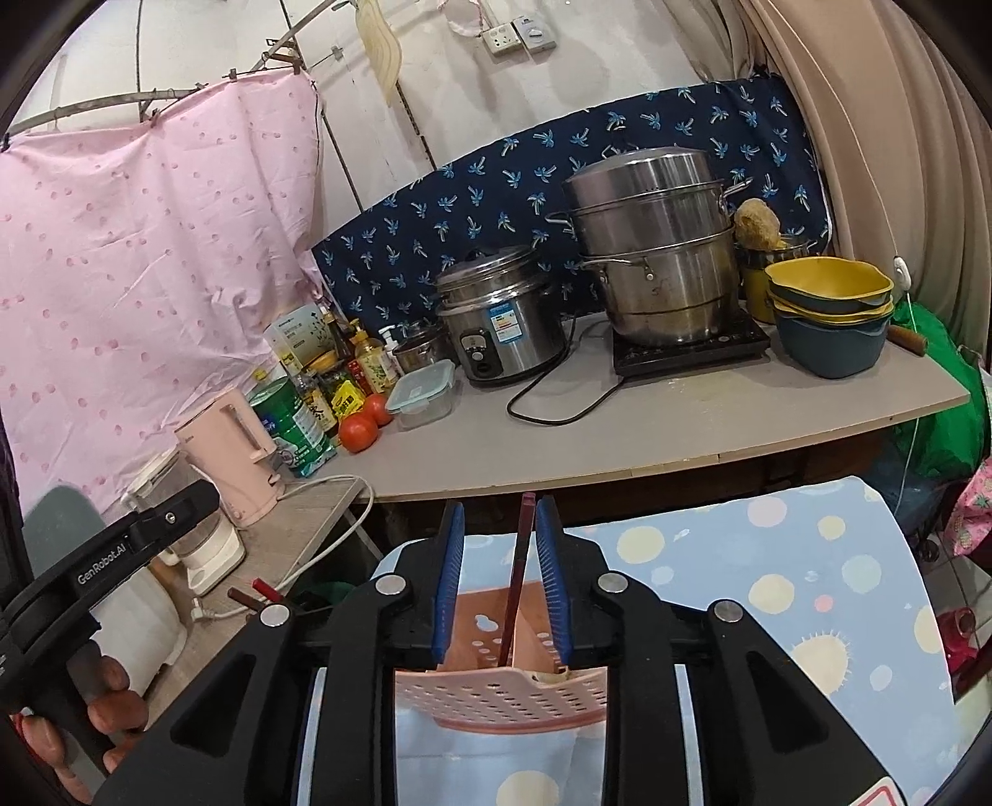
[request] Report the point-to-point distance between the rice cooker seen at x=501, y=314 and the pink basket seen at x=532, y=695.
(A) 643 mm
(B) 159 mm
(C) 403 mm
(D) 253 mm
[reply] (A) 643 mm
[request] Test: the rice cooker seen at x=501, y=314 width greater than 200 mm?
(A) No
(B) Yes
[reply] (B) Yes
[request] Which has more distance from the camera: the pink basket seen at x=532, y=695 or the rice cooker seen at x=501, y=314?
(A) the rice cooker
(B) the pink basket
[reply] (A) the rice cooker
